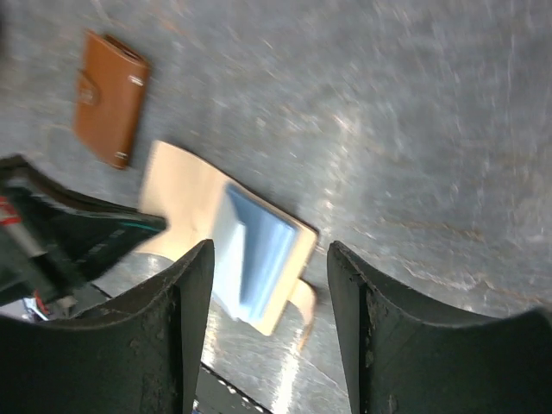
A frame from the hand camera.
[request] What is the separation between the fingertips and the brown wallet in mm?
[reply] 236
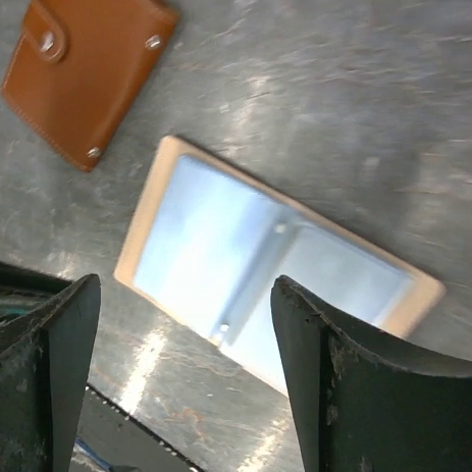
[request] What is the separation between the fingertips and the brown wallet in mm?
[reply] 146
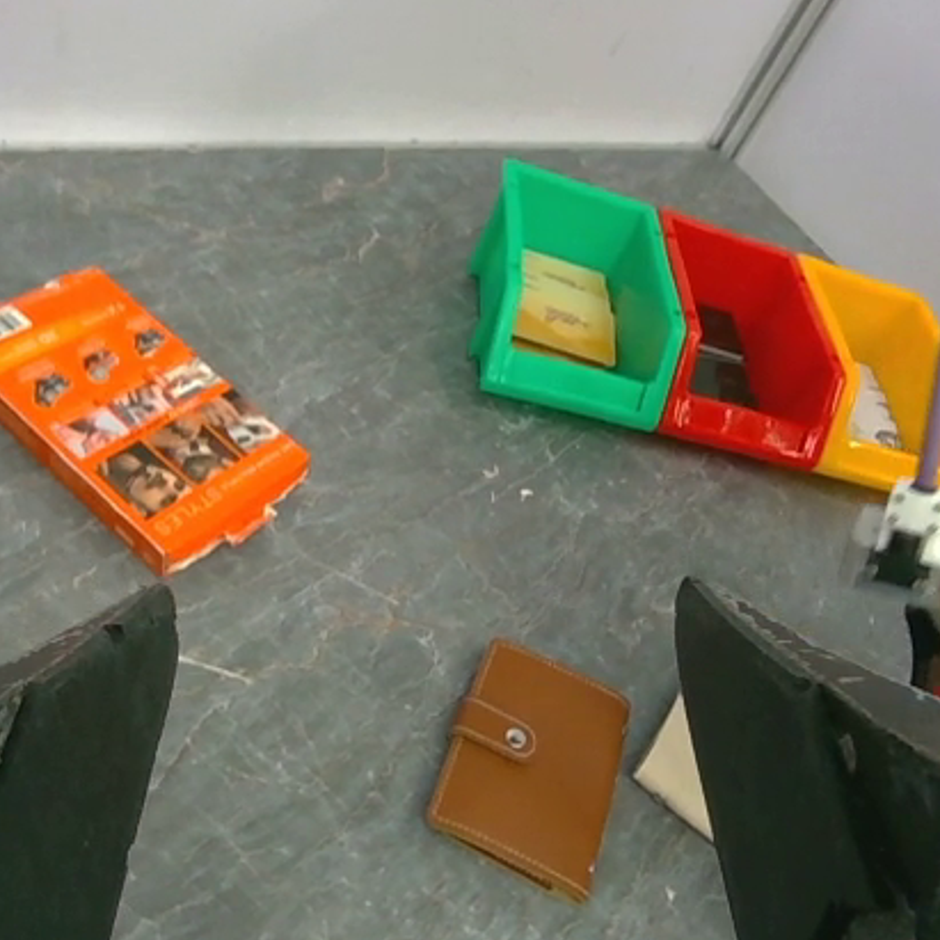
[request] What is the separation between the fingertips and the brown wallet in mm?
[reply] 284
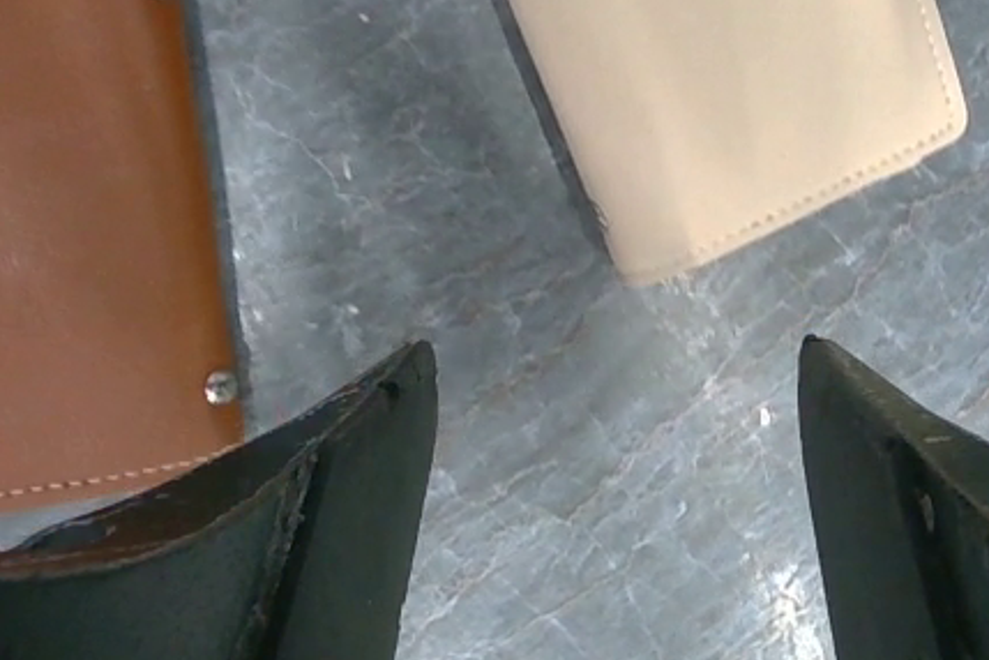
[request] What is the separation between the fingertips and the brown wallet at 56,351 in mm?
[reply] 96
